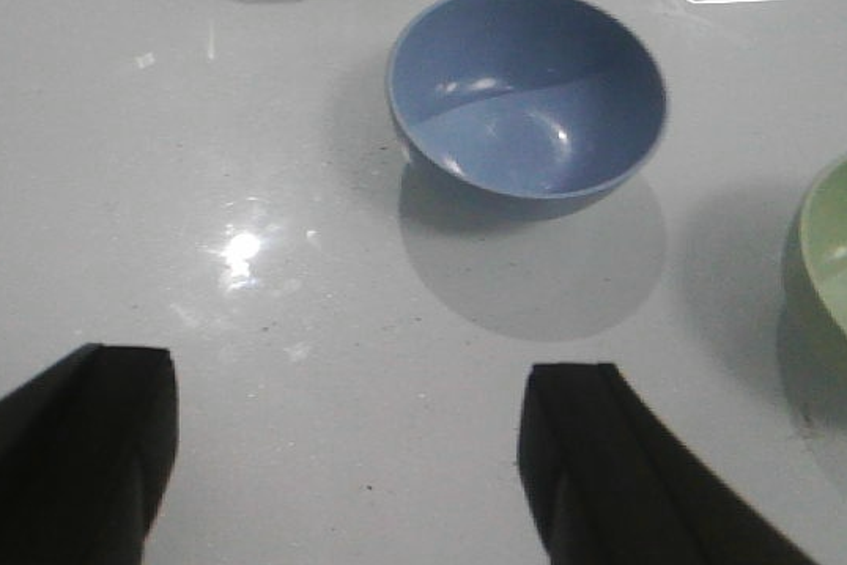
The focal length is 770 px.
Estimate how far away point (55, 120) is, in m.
0.42
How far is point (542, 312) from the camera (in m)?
0.37
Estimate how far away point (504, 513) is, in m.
0.32
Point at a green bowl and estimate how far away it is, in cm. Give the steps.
Pixel: (825, 315)
Endpoints: (823, 172), (823, 361)
Apparent size = 361 - 172 = 189 px
Physical size: about 8.2 cm
Distance = focal length * physical size / apparent size = 770 * 8.2 / 189 = 33.4 cm
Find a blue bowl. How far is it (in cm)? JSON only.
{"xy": [521, 90], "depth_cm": 42.8}
